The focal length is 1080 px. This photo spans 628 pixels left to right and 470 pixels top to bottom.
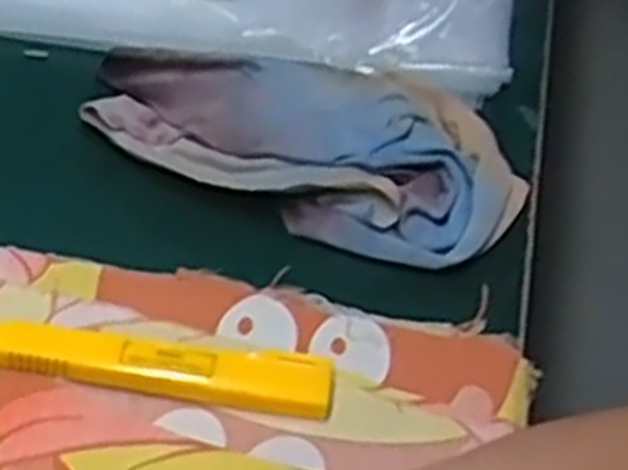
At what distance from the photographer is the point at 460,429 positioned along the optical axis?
35.1cm

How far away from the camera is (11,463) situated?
0.32m

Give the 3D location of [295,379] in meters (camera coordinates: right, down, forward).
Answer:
(-0.006, 0.046, 0.345)

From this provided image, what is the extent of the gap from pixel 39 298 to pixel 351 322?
0.360 ft

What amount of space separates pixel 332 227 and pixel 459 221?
1.91 inches

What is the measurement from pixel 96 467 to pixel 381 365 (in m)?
0.10

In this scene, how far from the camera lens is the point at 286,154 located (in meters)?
0.43

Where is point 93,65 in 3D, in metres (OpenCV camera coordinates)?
(-0.100, -0.076, 0.479)

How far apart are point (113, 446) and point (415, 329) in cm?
11.6

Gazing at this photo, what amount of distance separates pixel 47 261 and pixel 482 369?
0.515 feet

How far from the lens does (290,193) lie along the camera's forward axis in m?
0.41

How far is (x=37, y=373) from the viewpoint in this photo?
344mm

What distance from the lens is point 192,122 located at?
1.486 feet

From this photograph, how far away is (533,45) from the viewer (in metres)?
0.52

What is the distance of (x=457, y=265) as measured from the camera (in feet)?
1.33

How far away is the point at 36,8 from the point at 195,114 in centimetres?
11.7

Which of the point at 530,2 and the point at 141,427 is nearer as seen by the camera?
the point at 141,427

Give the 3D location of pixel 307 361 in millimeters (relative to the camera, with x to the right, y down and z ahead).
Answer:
(-3, 41, 351)

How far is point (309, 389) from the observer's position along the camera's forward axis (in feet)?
1.13
